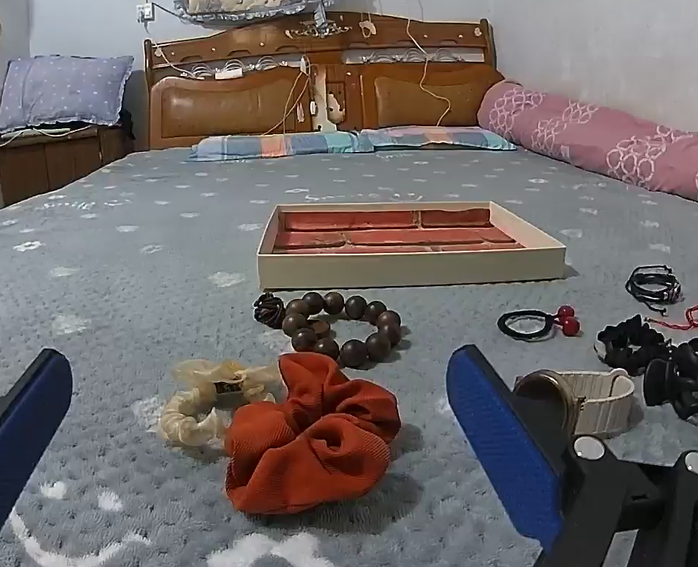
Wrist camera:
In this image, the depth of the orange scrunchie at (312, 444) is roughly 19 cm.
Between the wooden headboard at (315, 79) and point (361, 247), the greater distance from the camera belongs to the wooden headboard at (315, 79).
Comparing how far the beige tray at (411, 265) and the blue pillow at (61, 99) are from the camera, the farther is the blue pillow.
